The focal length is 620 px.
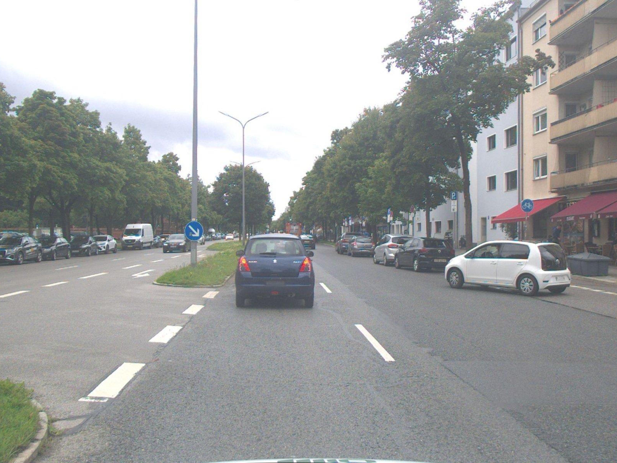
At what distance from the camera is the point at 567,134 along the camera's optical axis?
34.4 metres

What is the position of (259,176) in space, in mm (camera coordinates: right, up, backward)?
(-5591, 6041, -71045)

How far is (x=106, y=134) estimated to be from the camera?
174ft

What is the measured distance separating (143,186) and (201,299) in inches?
2293

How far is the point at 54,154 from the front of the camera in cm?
4414

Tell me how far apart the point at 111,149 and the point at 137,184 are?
2175cm

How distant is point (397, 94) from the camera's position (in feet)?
102

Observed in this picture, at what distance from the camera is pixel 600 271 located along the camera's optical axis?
22.6 meters

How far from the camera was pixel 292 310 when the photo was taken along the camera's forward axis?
497 inches

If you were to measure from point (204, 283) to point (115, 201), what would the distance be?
137ft

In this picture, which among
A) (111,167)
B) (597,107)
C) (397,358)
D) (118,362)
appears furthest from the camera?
(111,167)

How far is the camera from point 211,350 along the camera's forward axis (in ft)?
26.9

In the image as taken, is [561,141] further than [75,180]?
No

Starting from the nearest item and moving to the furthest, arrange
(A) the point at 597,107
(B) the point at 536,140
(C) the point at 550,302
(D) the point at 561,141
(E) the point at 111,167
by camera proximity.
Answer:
(C) the point at 550,302
(A) the point at 597,107
(D) the point at 561,141
(B) the point at 536,140
(E) the point at 111,167

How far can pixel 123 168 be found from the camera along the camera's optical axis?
52.5 m

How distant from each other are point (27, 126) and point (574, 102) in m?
34.3

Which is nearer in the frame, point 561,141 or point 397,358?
point 397,358

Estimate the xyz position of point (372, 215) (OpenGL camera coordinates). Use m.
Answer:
(4.82, 1.14, -47.31)

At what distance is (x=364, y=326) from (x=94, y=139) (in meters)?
43.9

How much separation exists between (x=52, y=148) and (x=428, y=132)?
1038 inches

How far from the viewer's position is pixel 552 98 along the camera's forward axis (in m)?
37.2

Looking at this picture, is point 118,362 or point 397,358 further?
point 397,358

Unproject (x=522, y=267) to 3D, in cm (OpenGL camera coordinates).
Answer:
(589, -96, -1729)
